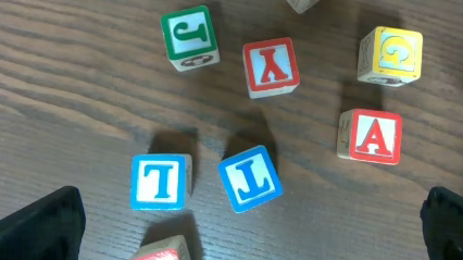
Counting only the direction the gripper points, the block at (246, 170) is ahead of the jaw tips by 8.9 cm.
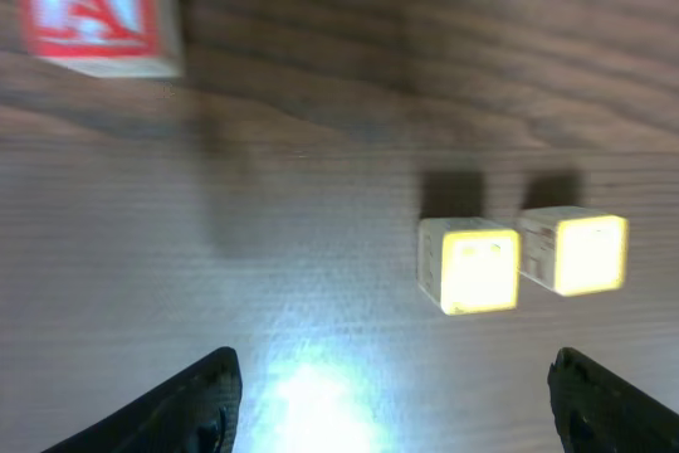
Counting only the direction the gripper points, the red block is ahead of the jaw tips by 5.1 cm.
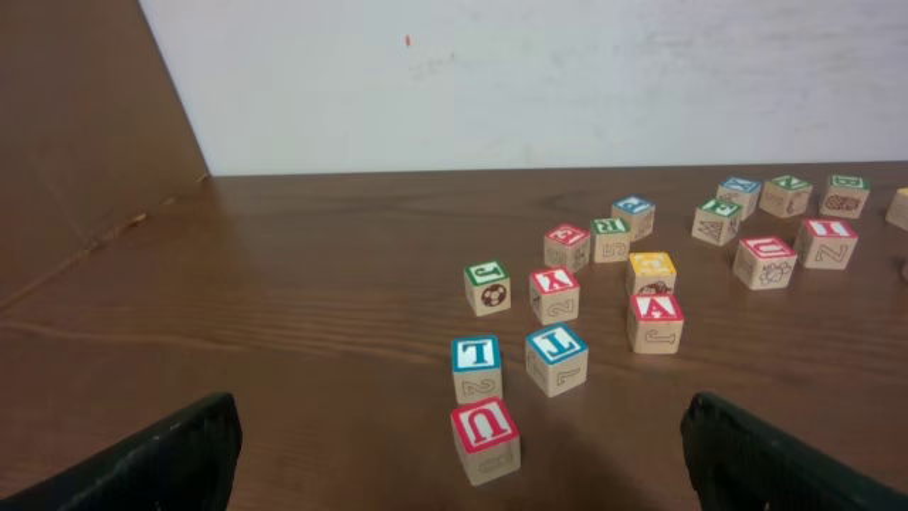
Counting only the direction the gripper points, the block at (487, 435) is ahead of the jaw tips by 10.7 cm.
